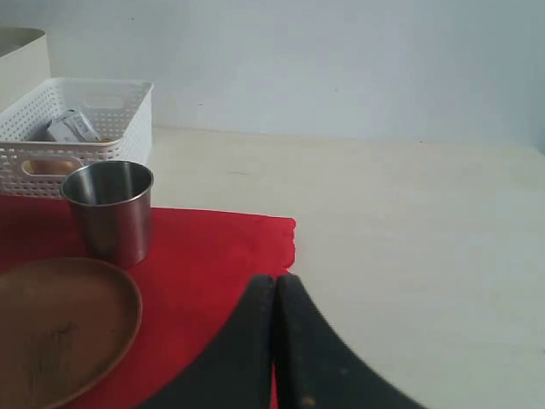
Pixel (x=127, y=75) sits 0.649 metres from the camera.
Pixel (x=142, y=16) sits 0.596 metres from the camera.
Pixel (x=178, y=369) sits 0.312 metres from the camera.
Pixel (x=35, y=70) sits 0.558 metres from the camera.
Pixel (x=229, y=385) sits 0.069 metres from the camera.
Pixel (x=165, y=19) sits 0.597 metres from the camera.
